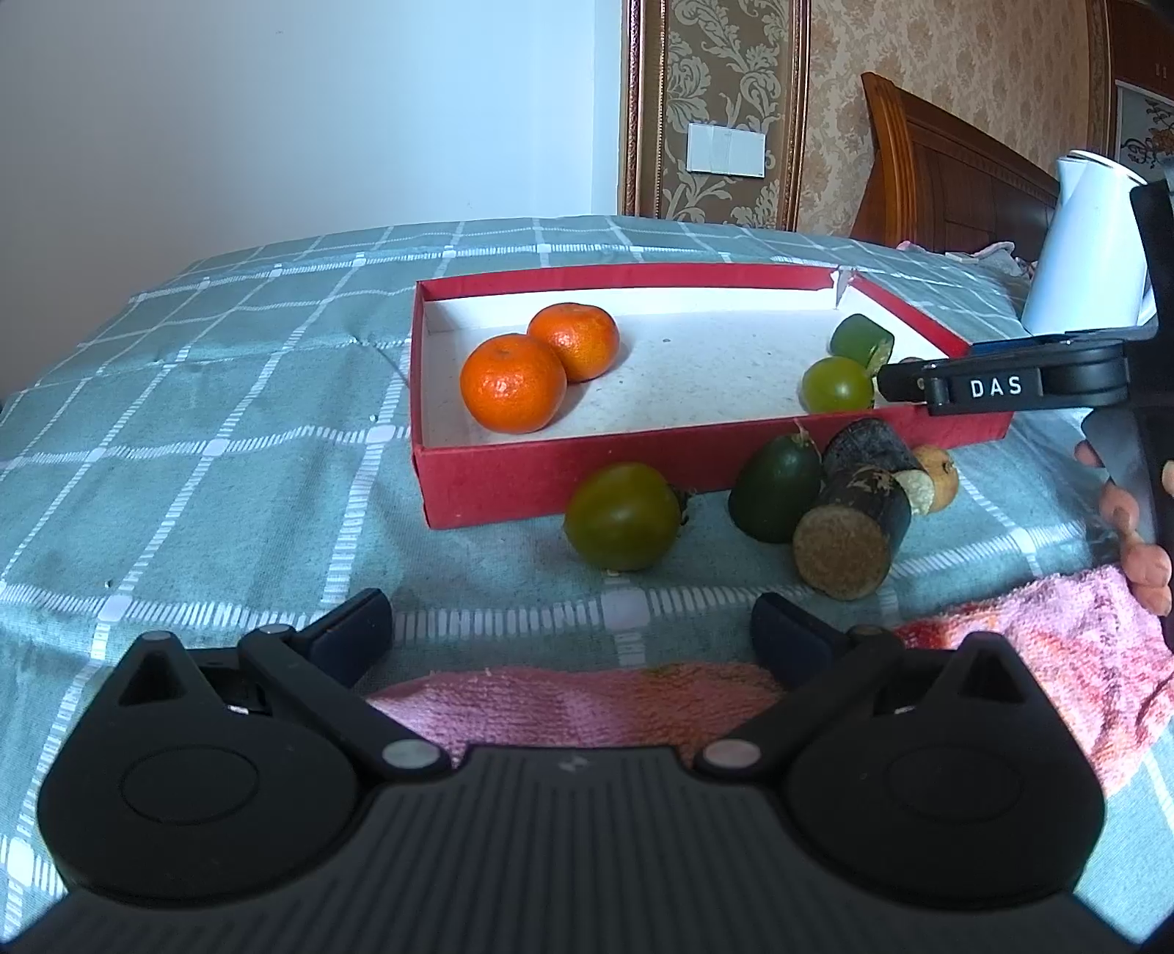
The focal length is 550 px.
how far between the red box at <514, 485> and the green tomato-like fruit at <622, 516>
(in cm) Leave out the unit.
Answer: 4.1
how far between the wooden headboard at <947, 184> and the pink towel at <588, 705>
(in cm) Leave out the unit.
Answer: 150.4
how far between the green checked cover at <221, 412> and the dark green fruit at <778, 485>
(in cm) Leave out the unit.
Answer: 27.2
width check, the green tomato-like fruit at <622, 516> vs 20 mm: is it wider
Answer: yes
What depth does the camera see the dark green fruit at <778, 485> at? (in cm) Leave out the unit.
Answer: 17.2
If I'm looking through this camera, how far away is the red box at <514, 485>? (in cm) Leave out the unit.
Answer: 18.0
